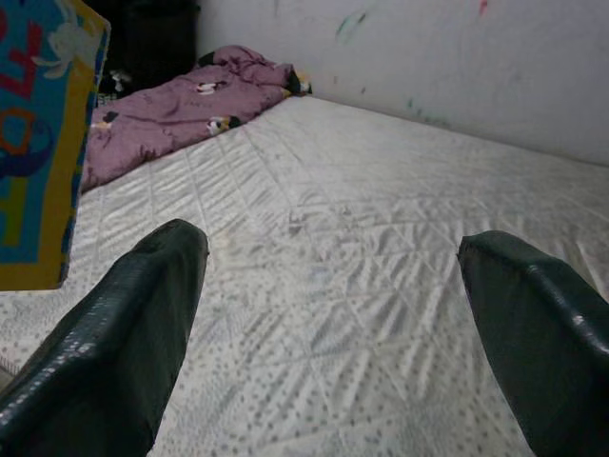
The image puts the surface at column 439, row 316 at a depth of 59.7 centimeters.
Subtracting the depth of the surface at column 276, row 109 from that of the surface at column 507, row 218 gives -48.7 centimeters.
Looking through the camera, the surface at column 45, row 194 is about 23.3 centimeters away.
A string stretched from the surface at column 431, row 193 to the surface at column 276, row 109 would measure 67.0 centimeters.
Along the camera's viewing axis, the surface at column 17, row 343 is 49.2 centimeters out.
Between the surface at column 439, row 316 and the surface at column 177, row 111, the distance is 95.5 centimeters.
